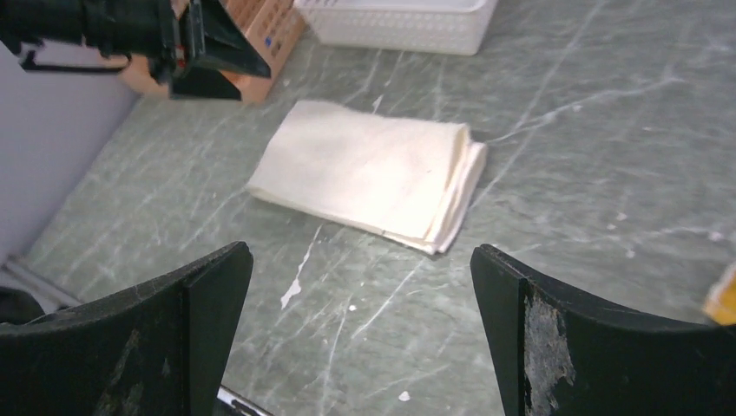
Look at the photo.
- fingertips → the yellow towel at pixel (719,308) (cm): 34.9
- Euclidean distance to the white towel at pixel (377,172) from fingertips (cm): 33.0
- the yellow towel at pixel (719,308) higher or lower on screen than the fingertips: lower
